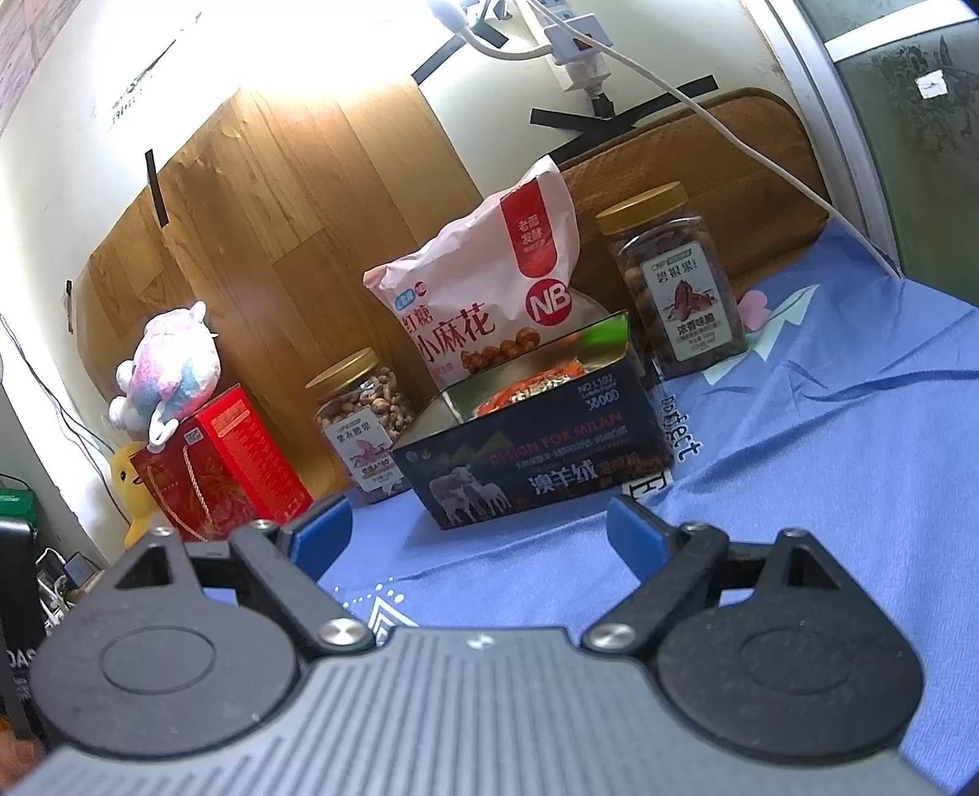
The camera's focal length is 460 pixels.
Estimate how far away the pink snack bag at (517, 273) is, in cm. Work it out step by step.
True span ≈ 20.0 cm
Edge pixels: (413, 340), (578, 234)
Span in pixels = √((578 − 413)² + (340 − 234)²) = 196 px
Distance from the camera = focal length × true span ÷ span in pixels = 460 × 20.0 ÷ 196 = 46.9 cm
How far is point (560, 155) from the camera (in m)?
0.433
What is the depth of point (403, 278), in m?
0.457
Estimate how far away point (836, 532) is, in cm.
16.3
